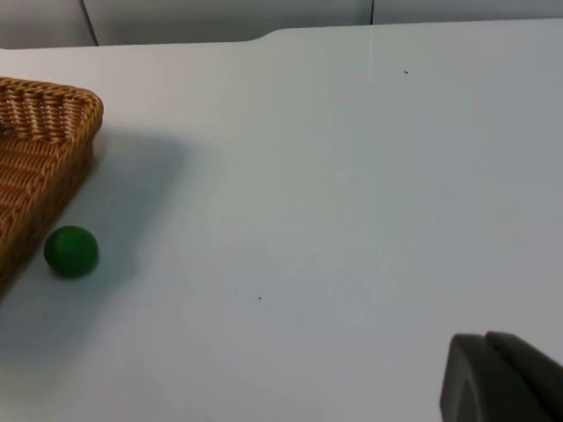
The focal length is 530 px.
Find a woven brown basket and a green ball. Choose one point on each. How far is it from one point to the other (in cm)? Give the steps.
Woven brown basket: pixel (49, 120), depth ≈ 56.9 cm
Green ball: pixel (71, 246), depth ≈ 46.0 cm
Gap across the image ≈ 14.4 cm
Depth gap = 56.9 − 46.0 = 10.9 cm
Distance = √(gap across the image² + depth gap²) = √(14.4² + 10.9²) = 18.1 cm
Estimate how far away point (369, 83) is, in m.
0.664
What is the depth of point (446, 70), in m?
0.675
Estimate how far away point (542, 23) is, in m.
0.737
